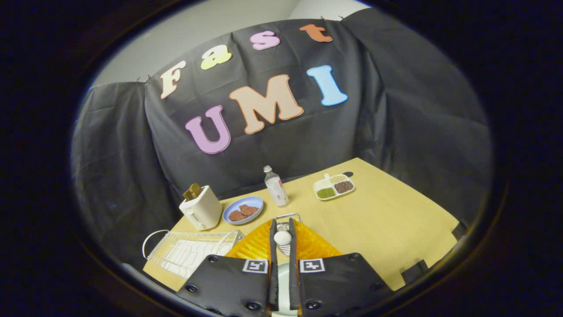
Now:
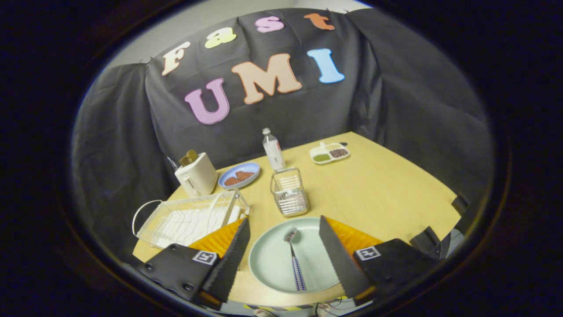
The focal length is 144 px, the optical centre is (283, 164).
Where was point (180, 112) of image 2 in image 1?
[181, 140]
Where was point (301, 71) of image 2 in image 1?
[301, 93]
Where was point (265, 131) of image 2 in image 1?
[266, 169]
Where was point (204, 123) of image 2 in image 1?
[207, 153]
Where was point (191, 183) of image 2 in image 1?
[195, 217]
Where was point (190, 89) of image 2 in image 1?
[189, 116]
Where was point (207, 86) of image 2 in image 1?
[207, 114]
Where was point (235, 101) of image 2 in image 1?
[235, 130]
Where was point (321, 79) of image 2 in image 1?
[323, 101]
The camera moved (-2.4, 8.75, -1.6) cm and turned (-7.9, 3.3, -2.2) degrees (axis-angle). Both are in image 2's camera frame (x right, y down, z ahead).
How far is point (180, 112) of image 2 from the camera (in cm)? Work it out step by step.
In image 1: (181, 140)
Lens distortion: too large to triangulate
Estimated depth ≈ 77.0 cm
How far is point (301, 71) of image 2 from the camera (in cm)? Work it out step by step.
In image 1: (301, 93)
Lens distortion: too large to triangulate
Estimated depth ≈ 70.6 cm
